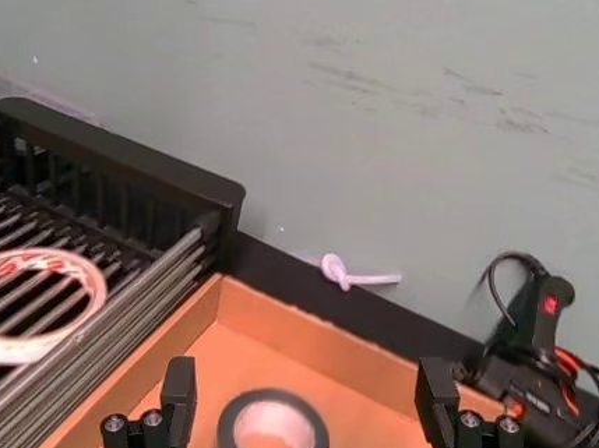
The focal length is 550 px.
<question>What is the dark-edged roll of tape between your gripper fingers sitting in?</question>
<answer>An open orange-tan box</answer>
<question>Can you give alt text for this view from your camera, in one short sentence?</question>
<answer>A gripper above an open box holding a tape roll, with a slatted rack to the left and a corded black tool to the right.</answer>
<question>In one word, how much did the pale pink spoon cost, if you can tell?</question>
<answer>Unknown</answer>
<question>What's the as-the-crow-flies distance from the silver tape seen at (x=272, y=434) to the spot at pixel (x=493, y=413) in centimetres?</question>
<answer>12.9</answer>
